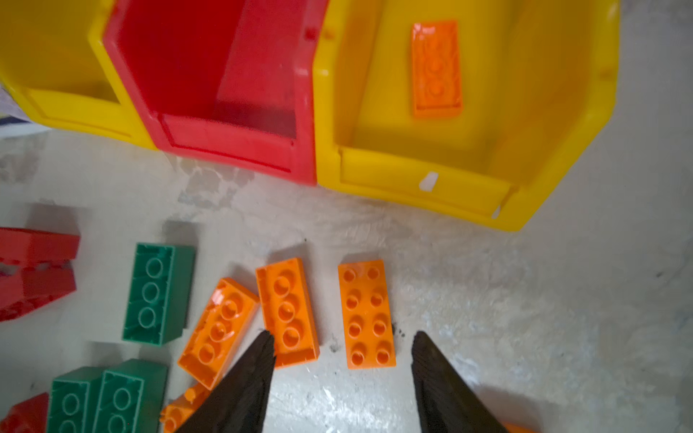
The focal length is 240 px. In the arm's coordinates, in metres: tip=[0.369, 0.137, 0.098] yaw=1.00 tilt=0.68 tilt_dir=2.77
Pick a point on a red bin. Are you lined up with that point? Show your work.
Red bin: at (232, 150)
Going straight down, the gripper lands at: (356, 315)
Error right in the image: about -0.078 m
Error up in the image: about 0.101 m
Image right, in the arm's axes = (cos(yaw), sin(yaw)) = (cos(1.00), sin(1.00)) = (0.540, 0.841)
Image up, in the arm's axes = (-sin(yaw), cos(yaw)) = (-0.841, 0.540)
Move = error right * image right + error up * image up = -0.078 * (0.540, 0.841) + 0.101 * (-0.841, 0.540) = (-0.127, -0.011) m
Target = tip + move = (0.369, 0.137) + (-0.127, -0.011) = (0.242, 0.126) m
Distance to move = sqrt((-0.127)^2 + (-0.011)^2) = 0.127 m
Lined up (within 0.02 m)? 0.127 >= 0.02, so no
